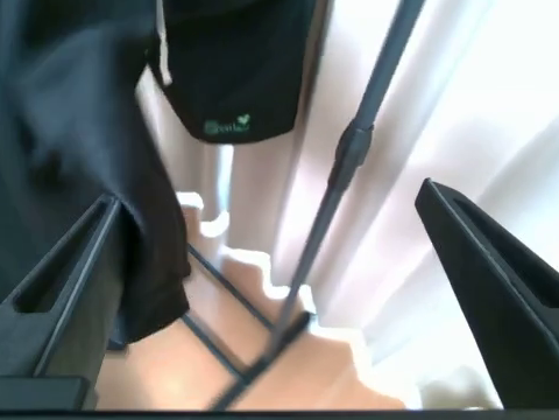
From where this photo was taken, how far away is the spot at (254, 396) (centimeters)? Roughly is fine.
around 92 cm
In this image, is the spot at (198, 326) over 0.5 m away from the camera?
yes
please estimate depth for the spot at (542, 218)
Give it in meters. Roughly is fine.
around 0.56 m
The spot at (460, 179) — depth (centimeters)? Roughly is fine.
around 60 cm
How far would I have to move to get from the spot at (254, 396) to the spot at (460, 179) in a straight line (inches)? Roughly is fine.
around 27 in
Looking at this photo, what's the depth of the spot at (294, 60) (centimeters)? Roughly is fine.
around 57 cm
